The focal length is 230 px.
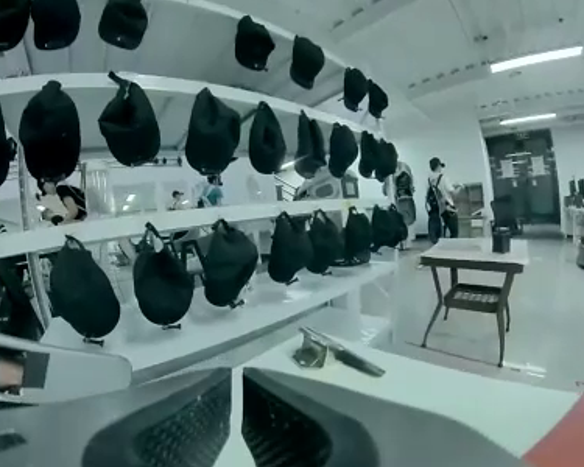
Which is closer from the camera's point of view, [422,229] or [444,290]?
[444,290]

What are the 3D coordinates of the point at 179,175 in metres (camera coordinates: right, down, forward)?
(-3.021, -1.669, 5.887)

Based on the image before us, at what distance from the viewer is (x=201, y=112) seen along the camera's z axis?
1.993ft

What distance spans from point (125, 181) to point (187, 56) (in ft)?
18.364

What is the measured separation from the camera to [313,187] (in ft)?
5.107

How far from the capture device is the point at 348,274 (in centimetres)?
131.0

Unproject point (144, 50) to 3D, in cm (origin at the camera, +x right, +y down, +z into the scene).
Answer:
(-61.9, -86.3, 78.9)

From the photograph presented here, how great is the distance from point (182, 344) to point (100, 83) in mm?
787

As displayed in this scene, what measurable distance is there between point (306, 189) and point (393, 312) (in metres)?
1.080

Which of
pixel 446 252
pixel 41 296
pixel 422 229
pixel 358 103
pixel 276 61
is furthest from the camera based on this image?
pixel 422 229

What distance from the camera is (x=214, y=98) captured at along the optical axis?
24.35 inches

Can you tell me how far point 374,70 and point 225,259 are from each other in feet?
12.006

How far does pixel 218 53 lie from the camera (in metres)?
0.990

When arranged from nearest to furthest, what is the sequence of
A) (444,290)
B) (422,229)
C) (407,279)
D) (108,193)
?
(108,193)
(444,290)
(407,279)
(422,229)

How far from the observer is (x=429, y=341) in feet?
5.285

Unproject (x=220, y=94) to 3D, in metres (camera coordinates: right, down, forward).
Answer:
(-0.219, -0.471, 0.701)

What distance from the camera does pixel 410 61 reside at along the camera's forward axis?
281.0 cm

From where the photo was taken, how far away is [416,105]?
388.7 centimetres

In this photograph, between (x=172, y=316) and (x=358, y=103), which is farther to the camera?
(x=358, y=103)

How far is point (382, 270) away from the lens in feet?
4.774

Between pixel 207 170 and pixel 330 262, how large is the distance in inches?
23.62

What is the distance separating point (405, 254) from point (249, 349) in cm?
349.1

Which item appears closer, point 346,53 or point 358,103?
point 358,103
